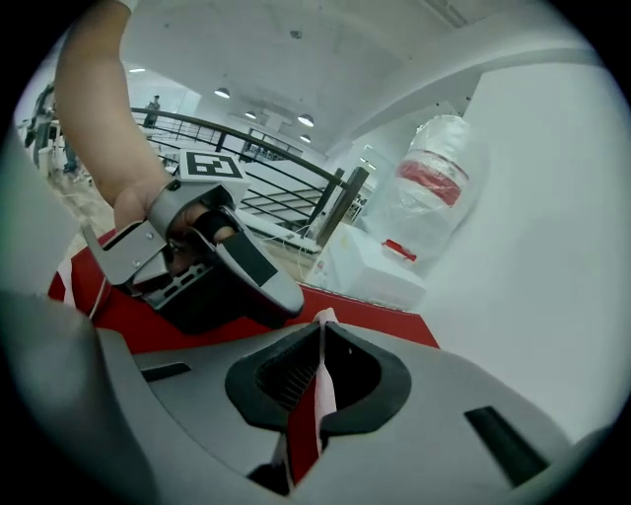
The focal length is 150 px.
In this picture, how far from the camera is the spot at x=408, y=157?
0.35m
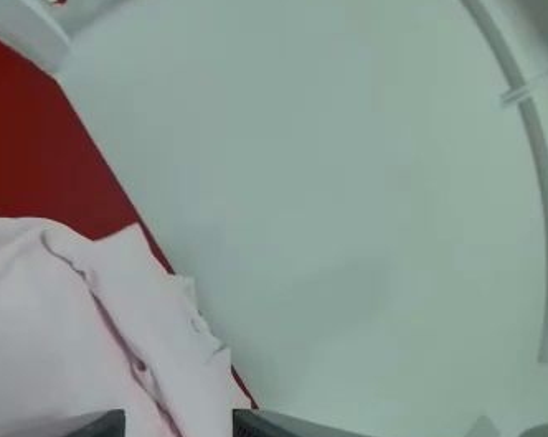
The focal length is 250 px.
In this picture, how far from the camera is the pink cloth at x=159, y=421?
0.16m
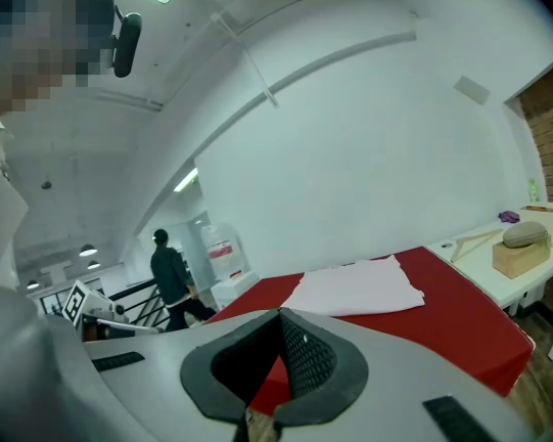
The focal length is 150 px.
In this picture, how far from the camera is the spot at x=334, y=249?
0.94m
